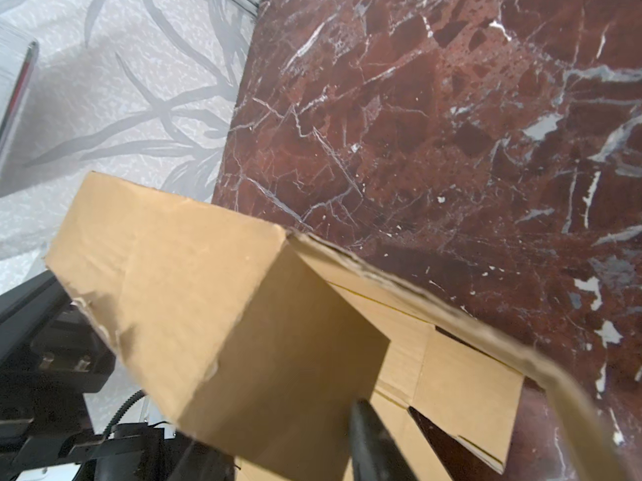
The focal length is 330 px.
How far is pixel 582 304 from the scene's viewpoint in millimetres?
206

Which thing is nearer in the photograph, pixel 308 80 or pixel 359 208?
pixel 359 208

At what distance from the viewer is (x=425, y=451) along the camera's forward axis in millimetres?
219

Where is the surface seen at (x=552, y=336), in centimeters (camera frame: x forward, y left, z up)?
(21.3, -13.3, -5.1)

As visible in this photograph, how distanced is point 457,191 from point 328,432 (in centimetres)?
22.6

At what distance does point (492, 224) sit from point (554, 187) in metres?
0.04

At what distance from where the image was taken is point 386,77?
1.167 ft

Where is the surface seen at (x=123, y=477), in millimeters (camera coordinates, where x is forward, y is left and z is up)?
(334, 202, -225)

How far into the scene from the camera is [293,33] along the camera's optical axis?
1.762ft

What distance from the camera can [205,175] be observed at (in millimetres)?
717

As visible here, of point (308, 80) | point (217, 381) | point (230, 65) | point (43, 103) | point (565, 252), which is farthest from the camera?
point (230, 65)

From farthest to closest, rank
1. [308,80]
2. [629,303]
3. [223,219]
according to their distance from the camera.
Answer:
1. [308,80]
2. [629,303]
3. [223,219]

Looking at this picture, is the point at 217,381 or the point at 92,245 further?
the point at 92,245

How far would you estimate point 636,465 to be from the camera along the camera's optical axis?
7.12 inches

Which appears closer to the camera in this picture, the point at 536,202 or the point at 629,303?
the point at 629,303

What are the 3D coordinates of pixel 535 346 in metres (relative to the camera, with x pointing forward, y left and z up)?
(0.218, -0.126, -0.059)

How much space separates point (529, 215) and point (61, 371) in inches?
11.63

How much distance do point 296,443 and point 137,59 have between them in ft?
2.40

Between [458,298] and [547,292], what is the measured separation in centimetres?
5.4

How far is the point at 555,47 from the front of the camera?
0.796 feet

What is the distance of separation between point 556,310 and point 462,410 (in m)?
0.08

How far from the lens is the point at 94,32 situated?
1.821ft

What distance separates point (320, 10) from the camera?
1.589ft
